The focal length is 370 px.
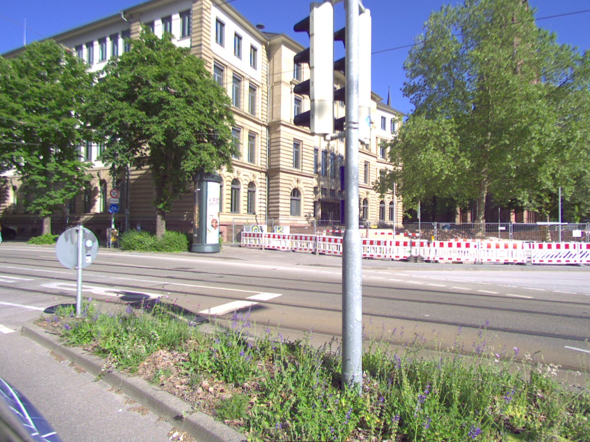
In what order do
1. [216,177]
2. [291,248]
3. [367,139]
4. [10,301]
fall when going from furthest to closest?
[291,248] → [216,177] → [10,301] → [367,139]

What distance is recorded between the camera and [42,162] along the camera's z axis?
26629 mm

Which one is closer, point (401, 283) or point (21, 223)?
point (401, 283)

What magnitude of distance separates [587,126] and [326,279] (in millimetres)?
28781

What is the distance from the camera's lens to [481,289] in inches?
361

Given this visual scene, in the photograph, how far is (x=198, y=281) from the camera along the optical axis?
10.4m

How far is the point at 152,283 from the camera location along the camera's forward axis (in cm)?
965

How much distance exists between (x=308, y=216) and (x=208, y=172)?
19371 millimetres

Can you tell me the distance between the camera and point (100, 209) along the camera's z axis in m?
34.8

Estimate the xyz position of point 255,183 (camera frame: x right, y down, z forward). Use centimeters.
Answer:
(-372, -349, 3524)

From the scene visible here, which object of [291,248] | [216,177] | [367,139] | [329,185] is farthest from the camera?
[329,185]

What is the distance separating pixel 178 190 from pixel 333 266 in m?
12.2

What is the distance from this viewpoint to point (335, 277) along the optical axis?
1124 cm

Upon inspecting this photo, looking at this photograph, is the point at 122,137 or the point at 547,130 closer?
the point at 122,137

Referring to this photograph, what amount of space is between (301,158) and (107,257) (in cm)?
2321

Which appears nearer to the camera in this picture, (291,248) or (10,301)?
(10,301)

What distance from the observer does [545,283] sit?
10452 mm

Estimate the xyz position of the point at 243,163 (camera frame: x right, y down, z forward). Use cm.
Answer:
(-461, -504, 3341)

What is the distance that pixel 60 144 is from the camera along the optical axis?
29950mm

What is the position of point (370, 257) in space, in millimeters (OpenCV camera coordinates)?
(4000, 1893, 19451)

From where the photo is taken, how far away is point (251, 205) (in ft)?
117

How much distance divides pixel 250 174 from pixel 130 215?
35.6 feet

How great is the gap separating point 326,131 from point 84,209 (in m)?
38.7
